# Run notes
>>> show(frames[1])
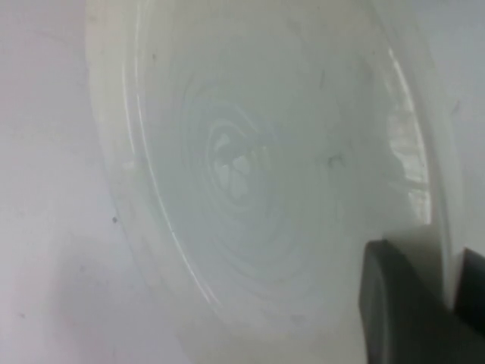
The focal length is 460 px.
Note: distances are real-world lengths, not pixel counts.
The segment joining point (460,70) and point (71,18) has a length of 23.0 cm.
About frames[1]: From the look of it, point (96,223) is 29.9 cm from the camera.
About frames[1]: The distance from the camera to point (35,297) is 34.2 cm.
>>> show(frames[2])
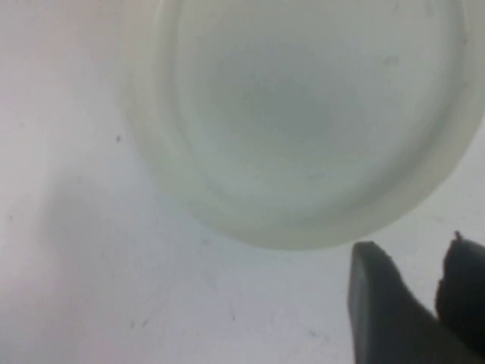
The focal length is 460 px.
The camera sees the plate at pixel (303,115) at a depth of 23.3 cm.
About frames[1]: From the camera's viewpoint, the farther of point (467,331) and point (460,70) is point (460,70).
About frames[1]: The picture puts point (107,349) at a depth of 30.2 cm.
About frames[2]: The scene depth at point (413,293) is 21.6 cm.
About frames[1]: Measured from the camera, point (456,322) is 7.9 cm away.
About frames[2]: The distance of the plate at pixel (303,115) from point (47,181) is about 21.1 cm.
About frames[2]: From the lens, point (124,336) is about 31.6 cm away.
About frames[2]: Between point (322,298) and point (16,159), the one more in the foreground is point (322,298).
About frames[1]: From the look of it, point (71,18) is 29.1 cm from the camera.
